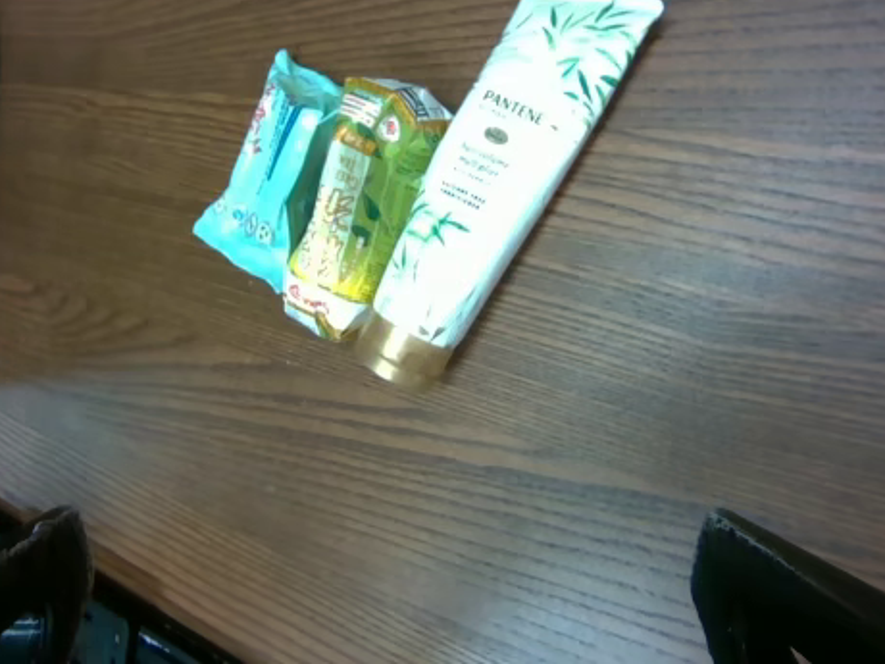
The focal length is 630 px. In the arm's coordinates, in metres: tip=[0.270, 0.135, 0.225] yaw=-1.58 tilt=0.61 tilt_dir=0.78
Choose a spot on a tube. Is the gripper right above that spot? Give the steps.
Tube: pixel (501, 154)
Spot straight below the gripper: (606, 382)
Gap right in the picture ≈ -0.046 m
Gap up in the picture ≈ 0.109 m
Picture right, in the arm's axes = (cos(yaw), sin(yaw)) = (cos(-1.58), sin(-1.58)) = (-0.009, -1.000)
Picture up, in the arm's axes = (-sin(yaw), cos(yaw)) = (1.000, -0.009)
Move = gap right · picture right + gap up · picture up = -0.046 · (-0.009, -1.000) + 0.109 · (1.000, -0.009) = (0.109, 0.045) m
Target = tip + move = (0.270, 0.135) + (0.109, 0.045) = (0.379, 0.180) m
Distance to move = √(0.109² + 0.045²) = 0.118 m
Lined up (within 0.02 m)? 0.118 ≥ 0.02, so no
